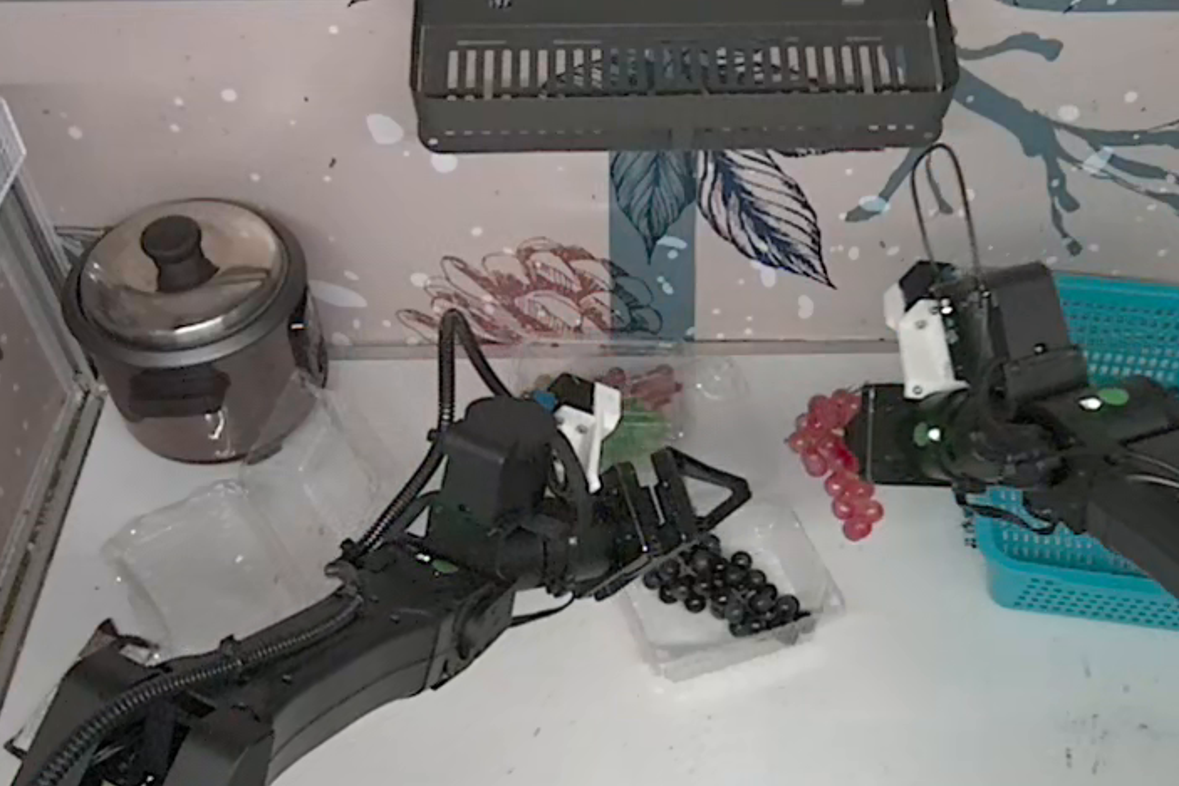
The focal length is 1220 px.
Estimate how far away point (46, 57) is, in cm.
103.5
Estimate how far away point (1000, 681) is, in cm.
100.6
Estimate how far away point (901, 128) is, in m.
0.933
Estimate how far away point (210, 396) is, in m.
1.033
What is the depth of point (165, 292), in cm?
104.4
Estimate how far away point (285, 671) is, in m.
0.558
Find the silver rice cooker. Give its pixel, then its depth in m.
(200, 325), 1.015 m
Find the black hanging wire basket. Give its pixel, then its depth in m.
(559, 67), 1.083 m
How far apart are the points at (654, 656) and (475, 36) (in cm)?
51.9
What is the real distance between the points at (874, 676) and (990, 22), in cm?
55.3
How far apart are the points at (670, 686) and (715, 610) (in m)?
0.074
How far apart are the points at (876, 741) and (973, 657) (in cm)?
11.9
